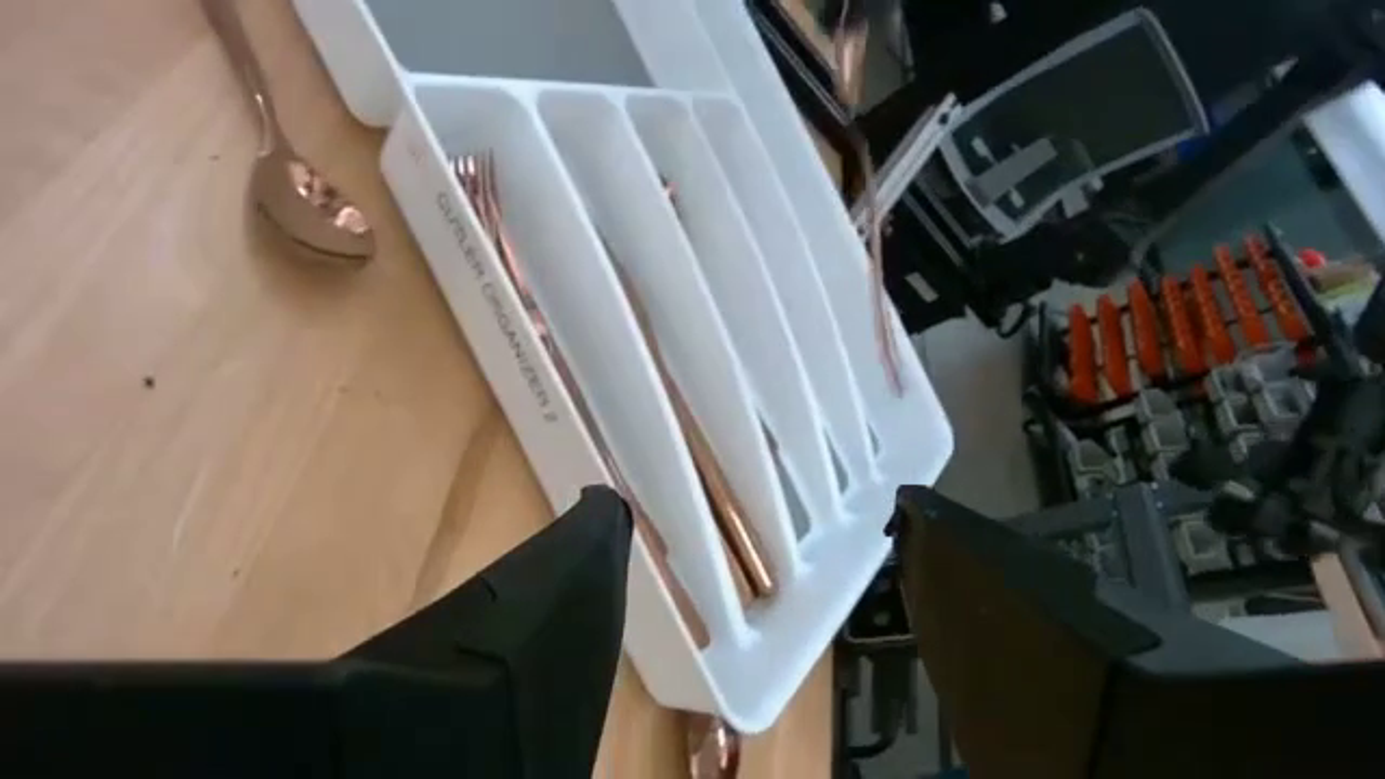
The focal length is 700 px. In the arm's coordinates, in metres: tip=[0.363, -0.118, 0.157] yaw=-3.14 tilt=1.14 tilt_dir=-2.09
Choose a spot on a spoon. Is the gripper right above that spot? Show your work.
Spoon: at (306, 206)
Where the gripper would land: (336, 662)
Gap right in the image ≈ -0.053 m
Gap up in the image ≈ 0.136 m
Image right, in the arm's axes = (cos(yaw), sin(yaw)) = (cos(-3.14), sin(-3.14)) = (-1.000, -0.002)
Image up, in the arm's axes = (-sin(yaw), cos(yaw)) = (0.002, -1.000)
Move = gap right × image right + gap up × image up = -0.053 × (-1.000, -0.002) + 0.136 × (0.002, -1.000) = (0.053, -0.136) m
Target = tip + move = (0.363, -0.118) + (0.053, -0.136) = (0.416, -0.254) m
Distance to move = √(0.053² + (-0.136)²) = 0.146 m
Lined up (within 0.02 m)? 0.146 ≥ 0.02, so no
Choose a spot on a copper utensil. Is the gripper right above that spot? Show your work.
Copper utensil: at (479, 174)
Where the gripper would land: (336, 662)
Gap right in the image ≈ -0.005 m, ignoring height (the point only appears right of the landing spot because of the viewpoint)
Gap up in the image ≈ 0.181 m
Image right, in the arm's axes = (cos(yaw), sin(yaw)) = (cos(-3.14), sin(-3.14)) = (-1.000, -0.002)
Image up, in the arm's axes = (-sin(yaw), cos(yaw)) = (0.002, -1.000)
Move = gap right × image right + gap up × image up = -0.005 × (-1.000, -0.002) + 0.181 × (0.002, -1.000) = (0.005, -0.181) m
Target = tip + move = (0.363, -0.118) + (0.005, -0.181) = (0.368, -0.299) m
Distance to move = √(0.005² + (-0.181)²) = 0.181 m
Lined up (within 0.02 m)? 0.181 ≥ 0.02, so no
